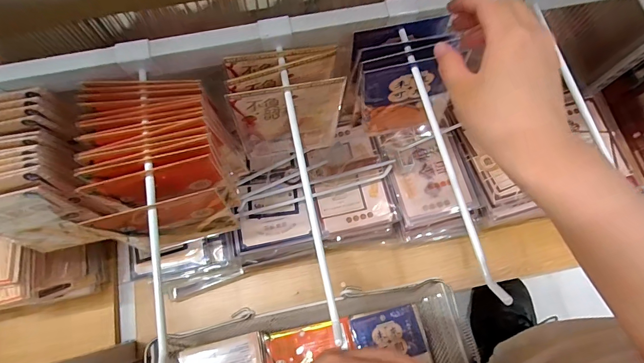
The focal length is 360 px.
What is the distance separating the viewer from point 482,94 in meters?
0.229

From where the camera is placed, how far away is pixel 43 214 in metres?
0.327

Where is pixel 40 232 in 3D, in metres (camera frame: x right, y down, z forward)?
(-0.262, 0.047, 0.338)

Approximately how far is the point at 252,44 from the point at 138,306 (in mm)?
456

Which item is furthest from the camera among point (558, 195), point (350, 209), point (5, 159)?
point (350, 209)

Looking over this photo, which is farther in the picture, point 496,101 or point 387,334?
point 387,334

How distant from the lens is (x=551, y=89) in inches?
8.58

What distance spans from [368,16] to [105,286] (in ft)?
1.778

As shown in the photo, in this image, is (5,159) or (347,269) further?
(347,269)

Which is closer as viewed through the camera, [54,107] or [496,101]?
[496,101]

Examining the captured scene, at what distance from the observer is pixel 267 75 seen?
314mm

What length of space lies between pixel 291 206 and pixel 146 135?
0.270m

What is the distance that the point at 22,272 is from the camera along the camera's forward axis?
0.426 metres

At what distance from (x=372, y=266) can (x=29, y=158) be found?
1.520ft

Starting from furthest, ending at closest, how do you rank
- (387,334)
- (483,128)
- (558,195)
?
(387,334)
(483,128)
(558,195)

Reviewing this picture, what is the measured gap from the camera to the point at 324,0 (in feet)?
1.659

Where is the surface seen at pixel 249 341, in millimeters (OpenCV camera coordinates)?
(-94, 207, 469)

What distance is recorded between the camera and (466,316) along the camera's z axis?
2.171 feet

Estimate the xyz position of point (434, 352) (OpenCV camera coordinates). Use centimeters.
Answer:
(14.8, 22.6, 47.9)

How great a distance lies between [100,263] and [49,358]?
160 millimetres

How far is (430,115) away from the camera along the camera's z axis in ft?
0.986

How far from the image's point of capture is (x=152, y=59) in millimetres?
304

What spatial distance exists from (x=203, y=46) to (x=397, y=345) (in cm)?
41.9
